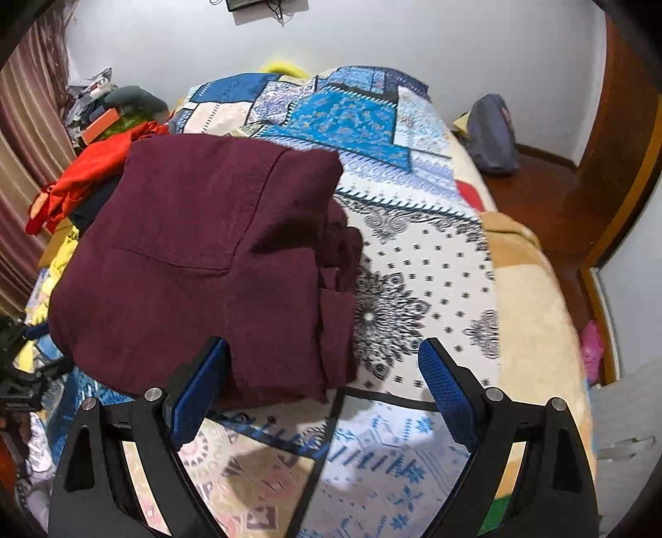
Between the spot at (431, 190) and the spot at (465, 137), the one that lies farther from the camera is the spot at (465, 137).
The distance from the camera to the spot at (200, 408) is 0.075 m.
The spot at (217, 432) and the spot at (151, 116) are 2.007 m apart.
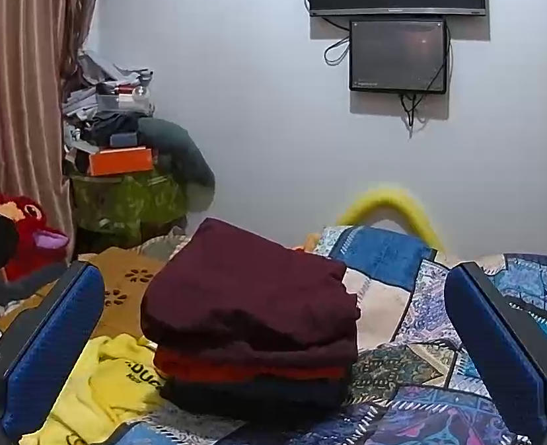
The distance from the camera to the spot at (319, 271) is 0.576 m.
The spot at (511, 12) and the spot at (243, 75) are 1.186 m apart.
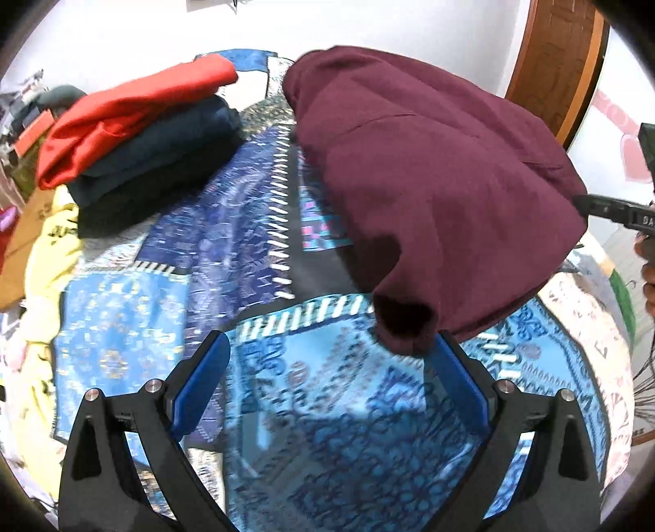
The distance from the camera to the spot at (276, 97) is 0.363 m.
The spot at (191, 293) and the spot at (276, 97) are 0.358 m apart.
